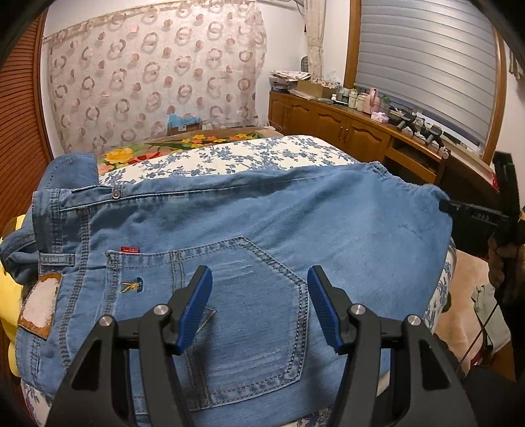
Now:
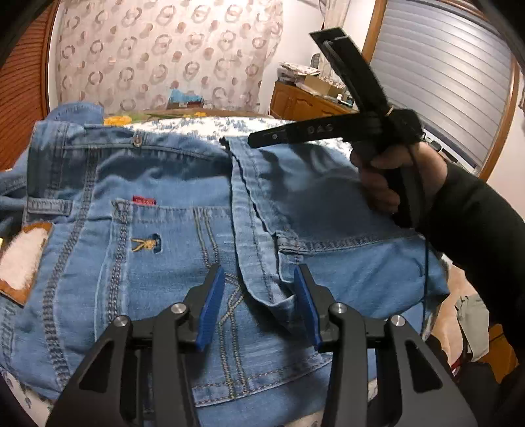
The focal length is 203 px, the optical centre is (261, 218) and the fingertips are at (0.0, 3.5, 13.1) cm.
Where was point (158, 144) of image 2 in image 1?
[134, 193]
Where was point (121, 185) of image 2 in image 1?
[111, 235]
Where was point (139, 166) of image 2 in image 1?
[123, 215]
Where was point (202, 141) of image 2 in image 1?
[176, 180]
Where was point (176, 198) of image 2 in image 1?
[156, 242]
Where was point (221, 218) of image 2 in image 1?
[192, 258]
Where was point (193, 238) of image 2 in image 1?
[168, 279]
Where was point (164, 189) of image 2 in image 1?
[146, 233]
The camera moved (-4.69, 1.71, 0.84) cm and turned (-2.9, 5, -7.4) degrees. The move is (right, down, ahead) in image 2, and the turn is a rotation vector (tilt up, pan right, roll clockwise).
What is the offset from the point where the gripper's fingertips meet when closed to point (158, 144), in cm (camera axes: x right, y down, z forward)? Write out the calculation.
In image 1: (134, 193)
Lens distortion: too large to triangulate
Depth by eye ≈ 15.5 cm
Right of the camera ≈ -9.2 cm
Down from the camera ≈ -6.6 cm
From the fingertips = (right, down, depth) - fingertips = (-9.2, -6.6, 15.5) - (0.0, 3.5, 13.1) = (-9.2, -10.1, 2.4) cm
Between the fingers? no
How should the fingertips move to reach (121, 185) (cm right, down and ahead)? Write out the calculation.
In image 1: (111, 235)
Lens distortion: too large to triangulate
Depth by eye ≈ 13.7 cm
Right of the camera ≈ -11.6 cm
Down from the camera ≈ -2.7 cm
From the fingertips = (right, down, depth) - fingertips = (-11.6, -2.7, 13.7) - (0.0, 3.5, 13.1) = (-11.6, -6.2, 0.6) cm
Between the fingers? no
